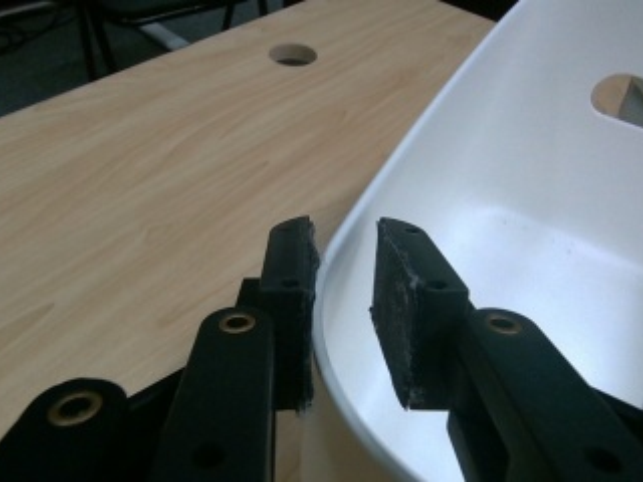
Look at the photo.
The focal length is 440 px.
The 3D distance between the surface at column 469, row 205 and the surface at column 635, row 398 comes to 139 millimeters.
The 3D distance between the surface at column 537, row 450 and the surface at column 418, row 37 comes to 525 millimeters.
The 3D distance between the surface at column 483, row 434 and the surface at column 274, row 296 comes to 41 millimeters.
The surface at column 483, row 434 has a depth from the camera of 69 millimeters.
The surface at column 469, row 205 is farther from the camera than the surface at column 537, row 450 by 245 millimeters.
